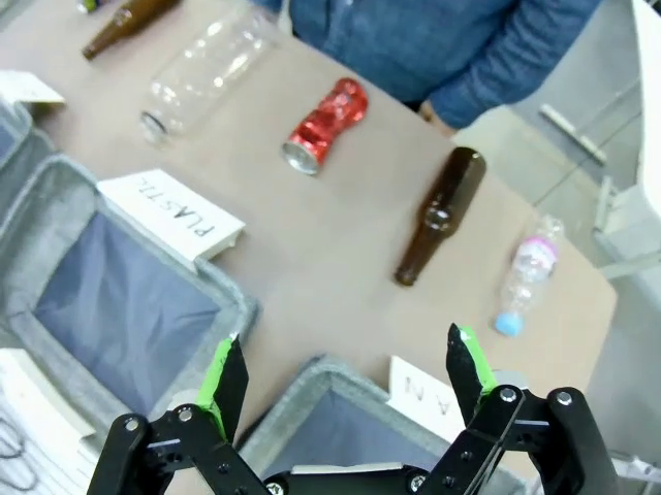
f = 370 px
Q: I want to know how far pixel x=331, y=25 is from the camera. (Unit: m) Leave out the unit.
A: 0.492
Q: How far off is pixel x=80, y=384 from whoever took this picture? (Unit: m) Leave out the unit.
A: 0.347
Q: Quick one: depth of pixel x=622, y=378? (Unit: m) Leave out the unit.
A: 1.294
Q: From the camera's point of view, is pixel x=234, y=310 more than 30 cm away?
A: yes
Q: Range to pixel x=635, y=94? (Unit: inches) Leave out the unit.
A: 46.9
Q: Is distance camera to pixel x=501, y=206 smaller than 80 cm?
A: yes
